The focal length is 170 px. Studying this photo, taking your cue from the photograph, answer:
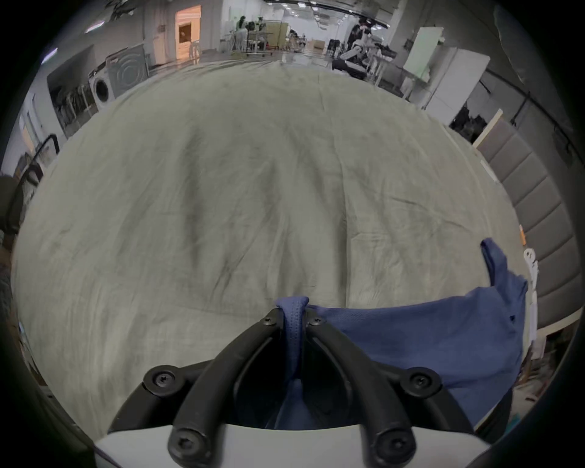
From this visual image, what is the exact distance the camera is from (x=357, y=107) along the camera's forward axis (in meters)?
0.288

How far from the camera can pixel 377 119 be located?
27.6cm

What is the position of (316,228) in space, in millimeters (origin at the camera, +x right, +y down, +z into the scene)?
(18, -5, 134)

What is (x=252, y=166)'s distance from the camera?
0.154 meters

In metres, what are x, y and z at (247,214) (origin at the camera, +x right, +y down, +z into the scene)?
(-0.035, -0.016, 0.130)

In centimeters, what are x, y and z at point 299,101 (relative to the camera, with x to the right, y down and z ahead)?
(1.1, -23.5, 24.7)

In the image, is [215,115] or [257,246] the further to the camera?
[215,115]

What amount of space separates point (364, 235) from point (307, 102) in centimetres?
26.5

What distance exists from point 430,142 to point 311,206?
0.422 metres

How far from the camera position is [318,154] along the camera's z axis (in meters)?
0.178

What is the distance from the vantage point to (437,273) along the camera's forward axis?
0.134 m

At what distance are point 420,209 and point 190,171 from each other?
0.256 meters

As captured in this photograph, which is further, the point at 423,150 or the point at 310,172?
the point at 423,150

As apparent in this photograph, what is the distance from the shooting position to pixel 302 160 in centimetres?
16.9

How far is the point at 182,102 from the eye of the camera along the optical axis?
0.216 m

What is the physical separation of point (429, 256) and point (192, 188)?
0.238 meters

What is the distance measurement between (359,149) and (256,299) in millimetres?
212

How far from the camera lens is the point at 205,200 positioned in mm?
130

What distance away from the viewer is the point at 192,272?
105 millimetres

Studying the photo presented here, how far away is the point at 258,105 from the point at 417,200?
26.5cm

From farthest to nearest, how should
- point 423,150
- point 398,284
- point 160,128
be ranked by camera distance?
1. point 423,150
2. point 160,128
3. point 398,284

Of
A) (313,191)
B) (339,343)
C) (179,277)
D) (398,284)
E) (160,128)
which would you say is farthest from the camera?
(160,128)

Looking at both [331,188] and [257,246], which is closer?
[257,246]
